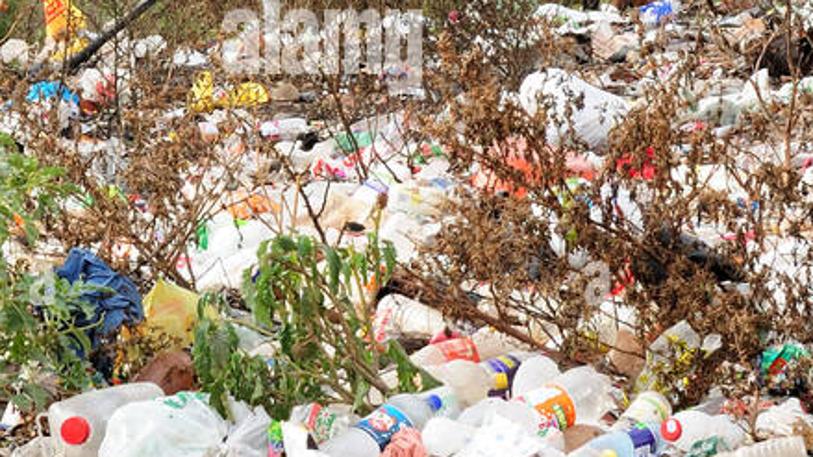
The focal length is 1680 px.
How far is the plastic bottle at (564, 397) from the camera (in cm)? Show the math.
Edge pixels: (512, 417), (614, 397)
Physical size ≈ 22.8 cm
Size in the image = √((614 - 512)² + (417 - 397)²) = 104 px
Distance from the camera = focal length · physical size / size in the image = 1680 · 22.8 / 104 = 368.3 cm
